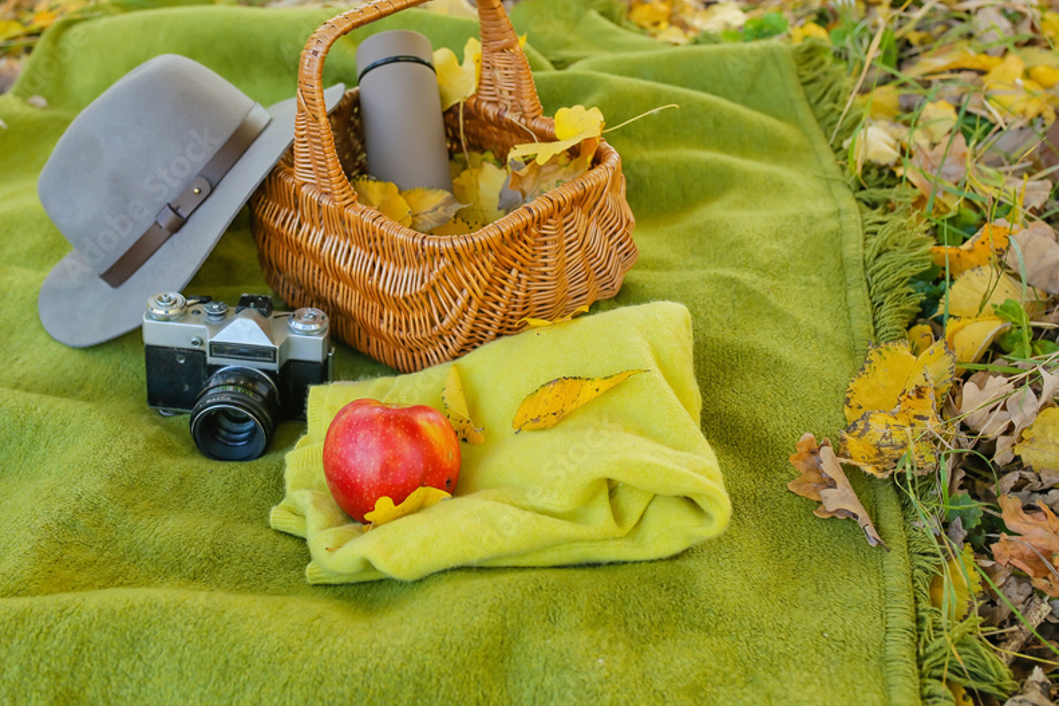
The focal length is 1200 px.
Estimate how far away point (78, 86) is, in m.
1.392
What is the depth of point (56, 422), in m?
0.935
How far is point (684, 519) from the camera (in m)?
0.789
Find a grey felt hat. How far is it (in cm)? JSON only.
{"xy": [149, 192], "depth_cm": 96.8}
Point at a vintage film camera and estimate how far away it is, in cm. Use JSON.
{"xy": [233, 367], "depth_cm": 91.1}
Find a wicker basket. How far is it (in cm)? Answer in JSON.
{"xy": [413, 265], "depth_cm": 91.3}
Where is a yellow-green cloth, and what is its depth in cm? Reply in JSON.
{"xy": [533, 472], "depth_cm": 81.9}
